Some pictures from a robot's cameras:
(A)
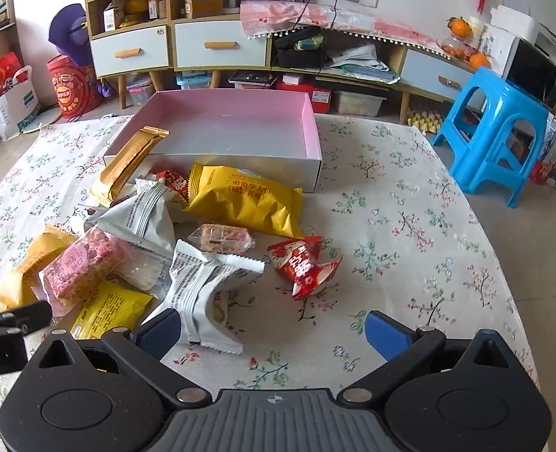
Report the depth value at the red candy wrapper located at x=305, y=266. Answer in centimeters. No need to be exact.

about 21 cm

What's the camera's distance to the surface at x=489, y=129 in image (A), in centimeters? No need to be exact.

about 74 cm

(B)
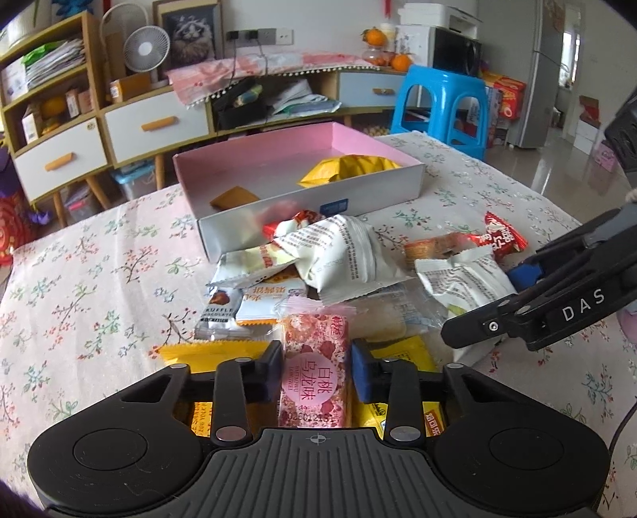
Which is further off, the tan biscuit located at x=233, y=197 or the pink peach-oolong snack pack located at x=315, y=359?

the tan biscuit

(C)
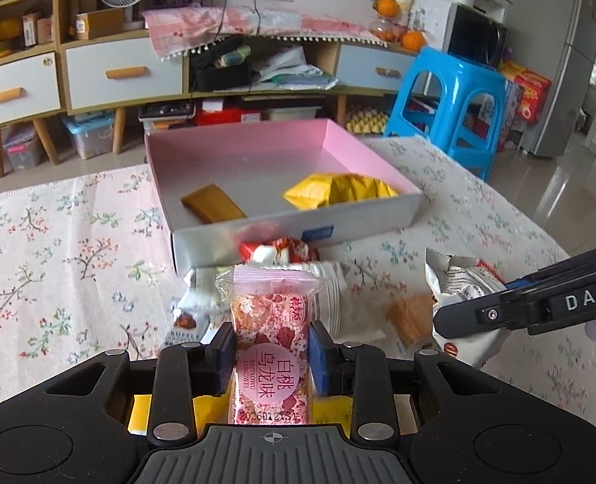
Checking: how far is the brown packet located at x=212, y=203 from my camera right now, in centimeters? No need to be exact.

about 33 cm

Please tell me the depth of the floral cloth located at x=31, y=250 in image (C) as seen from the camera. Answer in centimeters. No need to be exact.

about 26 cm

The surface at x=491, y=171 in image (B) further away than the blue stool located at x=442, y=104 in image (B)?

no

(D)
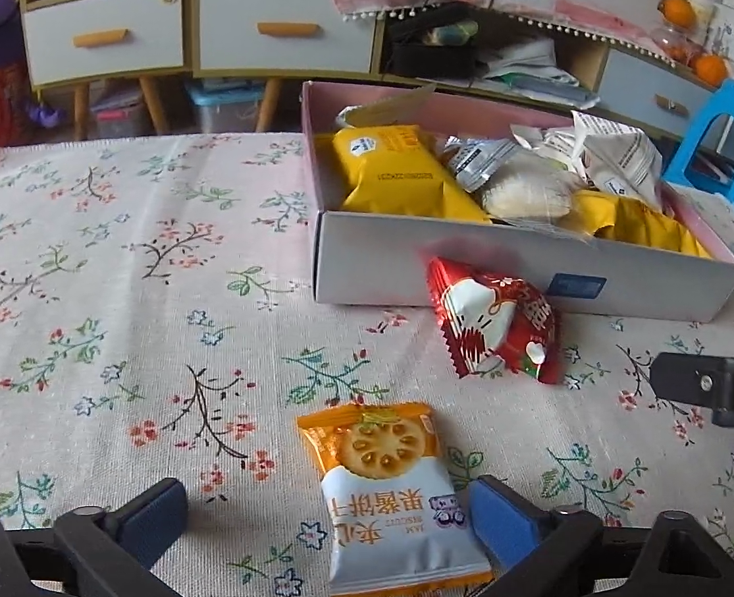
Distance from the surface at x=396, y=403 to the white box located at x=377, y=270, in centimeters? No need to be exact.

about 6 cm

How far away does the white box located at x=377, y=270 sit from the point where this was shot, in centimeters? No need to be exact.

about 21 cm

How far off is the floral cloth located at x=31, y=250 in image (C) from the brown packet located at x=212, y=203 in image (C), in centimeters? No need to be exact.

about 19 cm

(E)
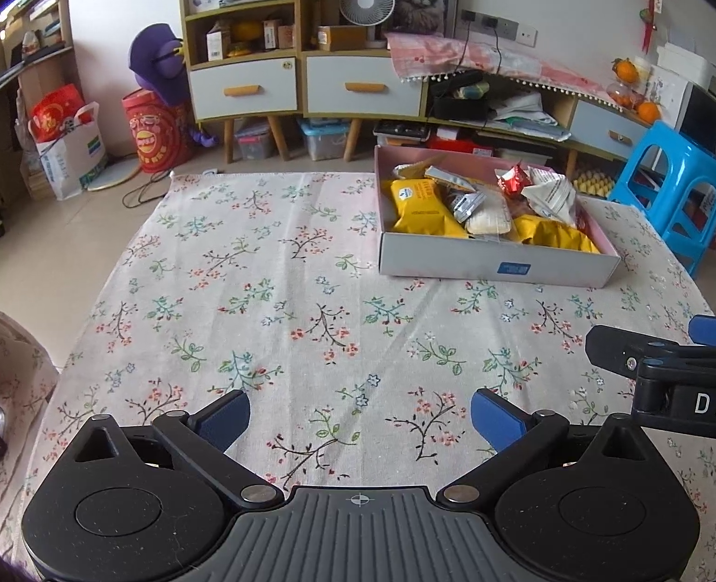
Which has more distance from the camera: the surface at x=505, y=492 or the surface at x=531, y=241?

the surface at x=531, y=241

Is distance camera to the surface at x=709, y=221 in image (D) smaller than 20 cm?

no

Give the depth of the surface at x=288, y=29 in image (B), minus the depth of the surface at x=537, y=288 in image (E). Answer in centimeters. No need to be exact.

71 cm

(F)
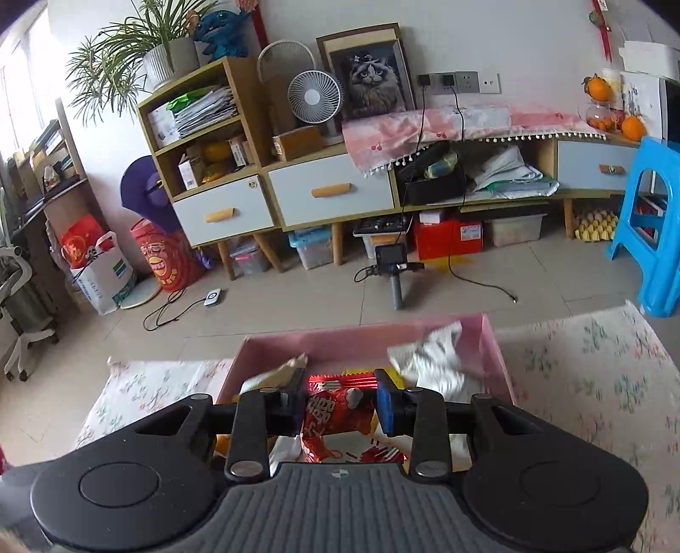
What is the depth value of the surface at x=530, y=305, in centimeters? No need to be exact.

about 76 cm

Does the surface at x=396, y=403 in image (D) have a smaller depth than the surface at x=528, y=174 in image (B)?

yes

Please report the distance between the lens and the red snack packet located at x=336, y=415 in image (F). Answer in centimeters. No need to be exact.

about 12 cm

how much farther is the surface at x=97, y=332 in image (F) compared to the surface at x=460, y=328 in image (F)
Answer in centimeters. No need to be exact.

about 95 cm

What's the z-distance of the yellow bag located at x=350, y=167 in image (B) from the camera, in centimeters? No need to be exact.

about 28 cm

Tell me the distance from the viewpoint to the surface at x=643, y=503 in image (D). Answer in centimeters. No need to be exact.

about 16 cm

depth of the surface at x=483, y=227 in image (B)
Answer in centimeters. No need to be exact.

about 30 cm

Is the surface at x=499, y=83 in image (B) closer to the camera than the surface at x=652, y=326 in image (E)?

no

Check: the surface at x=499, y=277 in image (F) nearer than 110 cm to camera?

yes

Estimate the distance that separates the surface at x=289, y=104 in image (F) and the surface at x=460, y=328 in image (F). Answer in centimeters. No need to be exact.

about 94 cm

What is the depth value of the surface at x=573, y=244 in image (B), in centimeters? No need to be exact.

about 14 cm

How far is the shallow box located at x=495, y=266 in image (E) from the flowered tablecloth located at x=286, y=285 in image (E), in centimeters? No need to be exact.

about 19 cm

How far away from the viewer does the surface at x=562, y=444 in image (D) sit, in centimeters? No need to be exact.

about 18 cm

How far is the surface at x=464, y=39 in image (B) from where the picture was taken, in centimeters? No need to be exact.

about 106 cm

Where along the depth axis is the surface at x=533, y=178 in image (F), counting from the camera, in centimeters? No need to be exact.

about 79 cm

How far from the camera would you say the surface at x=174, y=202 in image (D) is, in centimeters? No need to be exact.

about 28 cm

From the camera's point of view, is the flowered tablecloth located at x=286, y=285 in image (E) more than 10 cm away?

yes

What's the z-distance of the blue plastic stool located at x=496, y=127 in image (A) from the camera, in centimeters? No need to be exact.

about 72 cm

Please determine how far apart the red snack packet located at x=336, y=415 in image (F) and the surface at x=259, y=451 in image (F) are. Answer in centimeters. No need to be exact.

about 6 cm

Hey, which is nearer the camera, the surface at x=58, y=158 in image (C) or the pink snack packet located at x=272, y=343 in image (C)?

the pink snack packet located at x=272, y=343 in image (C)

